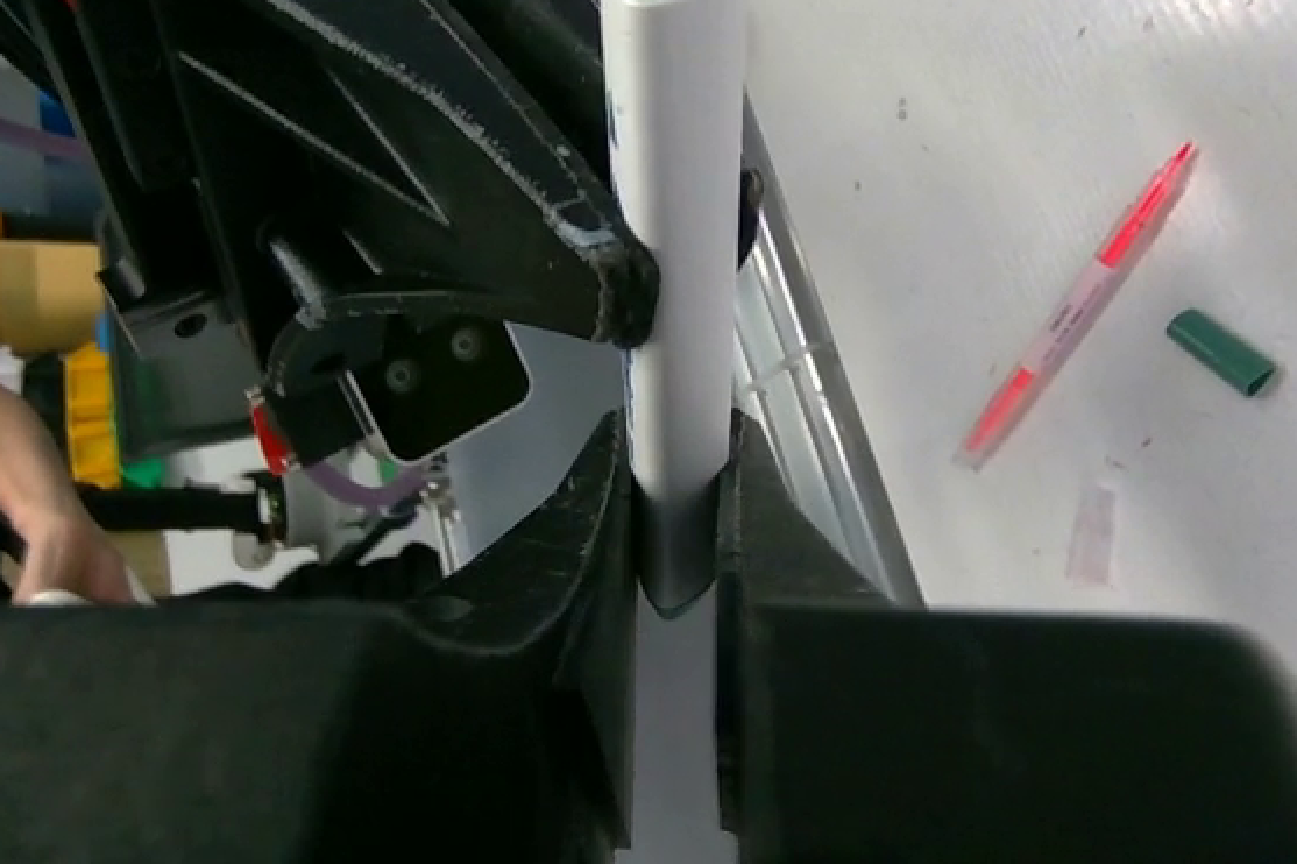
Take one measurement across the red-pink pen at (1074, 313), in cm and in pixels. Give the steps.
Actual size ≈ 14.3 cm
Endpoints: (967, 463), (1196, 146)
Size in pixels = √((1196 - 967)² + (463 - 146)²) = 391 px
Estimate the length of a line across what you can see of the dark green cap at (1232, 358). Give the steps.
Actual size ≈ 3.3 cm
Endpoints: (1173, 318), (1267, 383)
Size in pixels = √((1267 - 1173)² + (383 - 318)²) = 114 px
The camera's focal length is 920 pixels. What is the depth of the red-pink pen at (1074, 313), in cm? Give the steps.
Distance from the camera = focal length × actual size / size in pixels = 920 × 14.3 / 391 = 33.6 cm
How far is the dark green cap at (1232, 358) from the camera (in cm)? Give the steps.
Distance from the camera = focal length × actual size / size in pixels = 920 × 3.3 / 114 = 26.6 cm
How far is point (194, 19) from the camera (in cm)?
11.6
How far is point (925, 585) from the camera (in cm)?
38.6
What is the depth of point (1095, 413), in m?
0.318
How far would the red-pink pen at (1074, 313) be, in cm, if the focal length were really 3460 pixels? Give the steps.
Distance from the camera = focal length × actual size / size in pixels = 3460 × 14.3 / 391 = 126.5 cm
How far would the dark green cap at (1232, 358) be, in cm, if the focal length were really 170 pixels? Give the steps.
Distance from the camera = focal length × actual size / size in pixels = 170 × 3.3 / 114 = 4.9 cm
